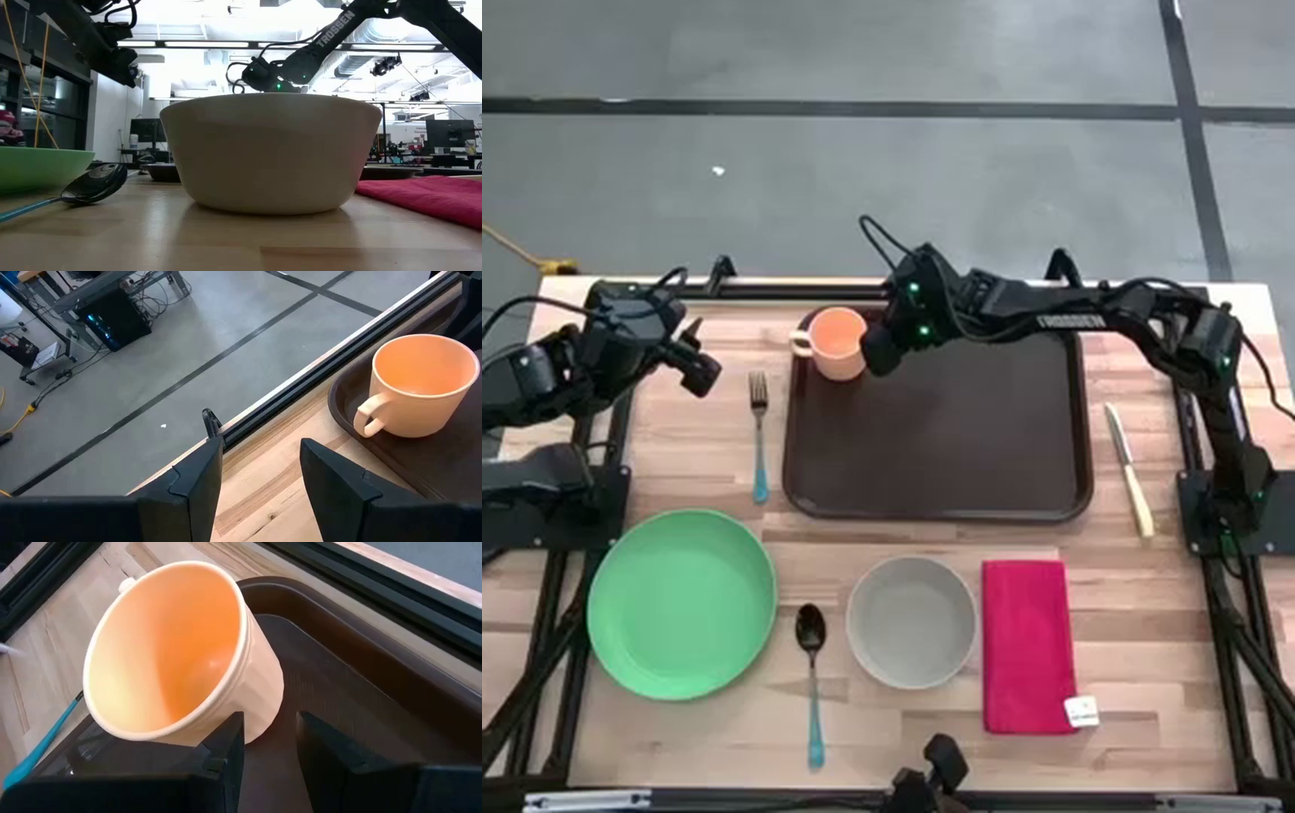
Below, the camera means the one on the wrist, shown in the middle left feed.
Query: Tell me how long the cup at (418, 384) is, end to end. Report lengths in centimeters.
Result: 11.5
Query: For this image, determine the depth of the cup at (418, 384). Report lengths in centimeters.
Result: 29.9
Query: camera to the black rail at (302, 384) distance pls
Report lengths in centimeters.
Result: 37.6
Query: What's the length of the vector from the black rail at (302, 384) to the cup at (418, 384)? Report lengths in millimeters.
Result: 147
